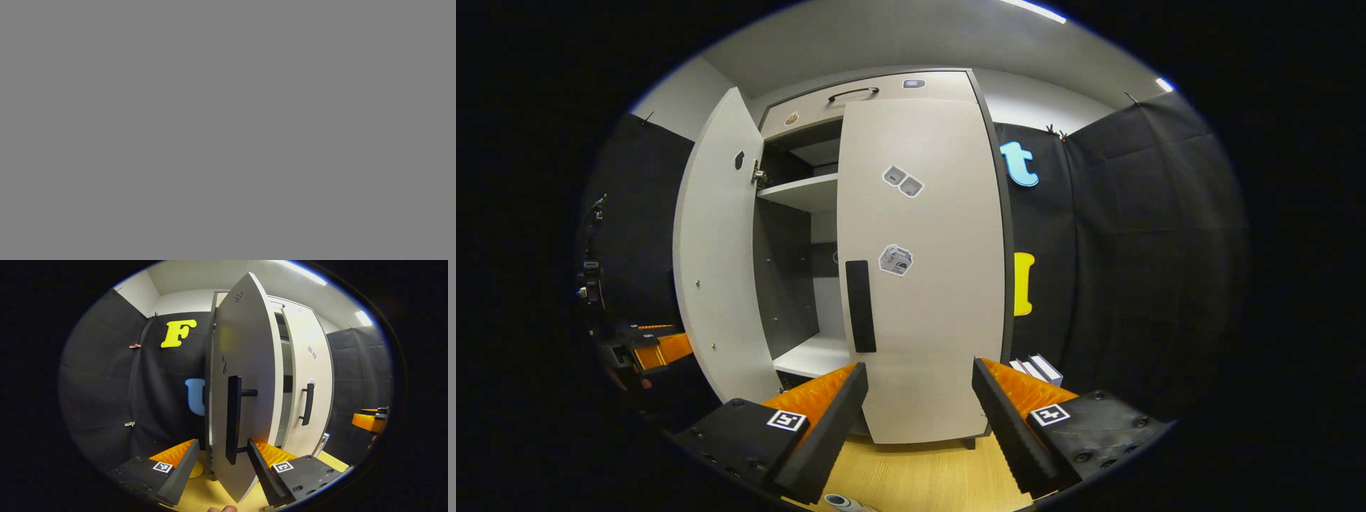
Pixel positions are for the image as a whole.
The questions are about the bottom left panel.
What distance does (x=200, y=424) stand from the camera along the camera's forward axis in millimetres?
845

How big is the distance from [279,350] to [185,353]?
81.3cm

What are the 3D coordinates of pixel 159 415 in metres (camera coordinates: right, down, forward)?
(-0.526, 0.263, 0.781)

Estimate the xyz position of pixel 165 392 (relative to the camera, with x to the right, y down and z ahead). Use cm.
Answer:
(-44.9, 4.3, 78.9)

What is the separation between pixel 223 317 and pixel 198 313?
2.566 ft

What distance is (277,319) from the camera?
0.40 meters

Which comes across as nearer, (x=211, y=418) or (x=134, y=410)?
(x=211, y=418)

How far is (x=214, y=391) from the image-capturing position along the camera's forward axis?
1.111 ft

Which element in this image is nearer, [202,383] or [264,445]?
[264,445]

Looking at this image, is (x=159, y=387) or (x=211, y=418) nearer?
(x=211, y=418)

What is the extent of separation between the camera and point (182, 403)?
82.1 cm

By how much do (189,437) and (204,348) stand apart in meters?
0.84

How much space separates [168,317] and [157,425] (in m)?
1.12

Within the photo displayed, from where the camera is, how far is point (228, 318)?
251 millimetres

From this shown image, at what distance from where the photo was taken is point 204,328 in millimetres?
817

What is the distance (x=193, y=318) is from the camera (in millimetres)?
799

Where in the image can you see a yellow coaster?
(196, 469)

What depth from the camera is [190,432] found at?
837 mm
